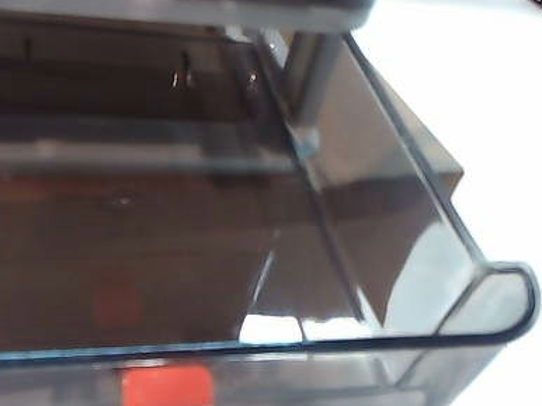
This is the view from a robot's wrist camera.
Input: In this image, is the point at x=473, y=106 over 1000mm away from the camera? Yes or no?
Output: No.
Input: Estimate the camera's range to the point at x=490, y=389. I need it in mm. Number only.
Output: 270
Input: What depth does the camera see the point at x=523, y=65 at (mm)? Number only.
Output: 534
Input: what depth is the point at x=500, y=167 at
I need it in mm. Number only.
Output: 408
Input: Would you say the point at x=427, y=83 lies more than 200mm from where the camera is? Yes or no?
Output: Yes.
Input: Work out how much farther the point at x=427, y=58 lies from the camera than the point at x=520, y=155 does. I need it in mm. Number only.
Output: 78
